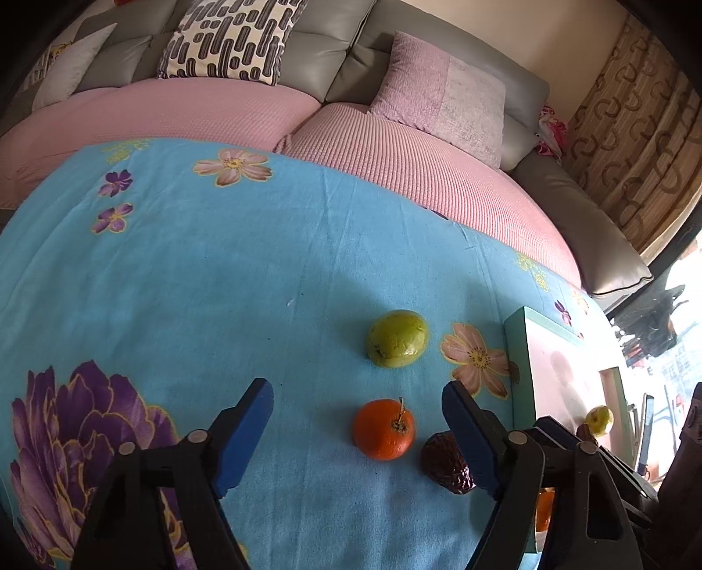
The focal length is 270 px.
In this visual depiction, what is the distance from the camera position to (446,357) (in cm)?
20.5

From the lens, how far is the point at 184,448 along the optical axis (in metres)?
0.061

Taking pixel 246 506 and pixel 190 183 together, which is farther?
pixel 190 183

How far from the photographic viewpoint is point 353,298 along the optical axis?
0.663ft

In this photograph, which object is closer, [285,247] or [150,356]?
[150,356]

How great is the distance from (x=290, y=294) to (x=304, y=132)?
38.1 cm

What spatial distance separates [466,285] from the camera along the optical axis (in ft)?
0.869

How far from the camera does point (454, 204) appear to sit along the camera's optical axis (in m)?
0.382

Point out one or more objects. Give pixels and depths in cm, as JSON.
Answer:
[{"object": "orange", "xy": [384, 429], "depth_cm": 13.0}]

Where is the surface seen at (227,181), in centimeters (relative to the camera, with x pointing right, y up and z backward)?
(-12.7, 12.7, -22.3)

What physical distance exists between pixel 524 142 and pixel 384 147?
29.54 inches

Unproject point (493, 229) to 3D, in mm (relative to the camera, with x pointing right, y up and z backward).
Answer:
(232, 135, -397)

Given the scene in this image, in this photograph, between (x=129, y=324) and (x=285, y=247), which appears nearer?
(x=129, y=324)

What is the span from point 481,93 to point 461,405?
2.775 ft

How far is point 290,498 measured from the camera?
11.2cm

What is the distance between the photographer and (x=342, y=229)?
24.0cm

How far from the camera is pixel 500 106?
0.559 metres

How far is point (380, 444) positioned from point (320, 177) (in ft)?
0.881
